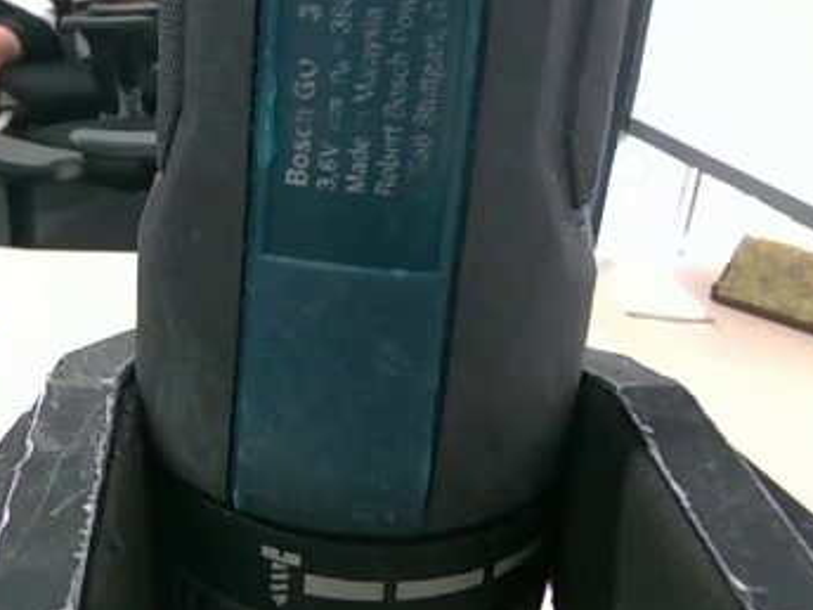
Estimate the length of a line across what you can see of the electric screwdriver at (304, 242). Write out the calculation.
Actual span ≈ 3.4 cm
Edges: (140, 232), (591, 260)
Span in pixels = √((591 - 140)² + (260 - 232)²) = 452 px
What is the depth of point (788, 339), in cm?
57.9
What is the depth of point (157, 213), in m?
0.070
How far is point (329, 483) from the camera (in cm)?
6.9
